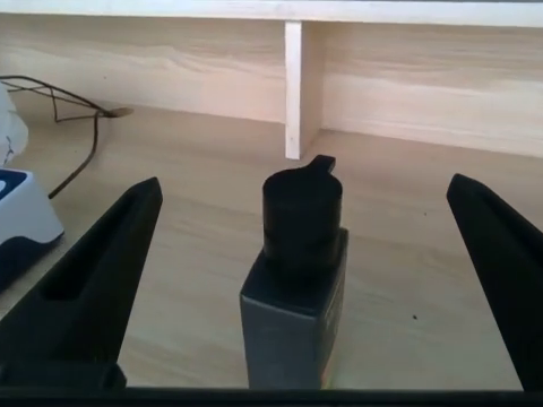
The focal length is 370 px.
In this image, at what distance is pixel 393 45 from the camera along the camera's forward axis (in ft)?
1.37

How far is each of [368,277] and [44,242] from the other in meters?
0.27

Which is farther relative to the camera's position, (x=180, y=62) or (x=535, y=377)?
(x=180, y=62)

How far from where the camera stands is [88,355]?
0.07 m

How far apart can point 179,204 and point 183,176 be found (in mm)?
62

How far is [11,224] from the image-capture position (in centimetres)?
28.1

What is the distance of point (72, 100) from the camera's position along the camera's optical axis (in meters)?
0.66

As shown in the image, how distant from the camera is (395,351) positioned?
0.24 meters

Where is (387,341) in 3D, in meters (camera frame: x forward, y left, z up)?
(0.249, -0.079, -0.094)

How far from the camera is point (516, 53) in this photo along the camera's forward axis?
1.234ft

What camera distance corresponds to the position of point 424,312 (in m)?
0.27

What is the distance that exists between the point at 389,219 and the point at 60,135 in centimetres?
48.0

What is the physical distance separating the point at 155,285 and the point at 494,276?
0.26 meters

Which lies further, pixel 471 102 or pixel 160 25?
pixel 160 25

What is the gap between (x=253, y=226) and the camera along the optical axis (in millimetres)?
361

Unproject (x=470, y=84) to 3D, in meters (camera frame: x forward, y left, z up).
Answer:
(0.408, -0.223, 0.134)

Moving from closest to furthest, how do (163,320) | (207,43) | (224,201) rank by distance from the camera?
(163,320) → (224,201) → (207,43)

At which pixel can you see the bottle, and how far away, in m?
(299,300), 0.142 m
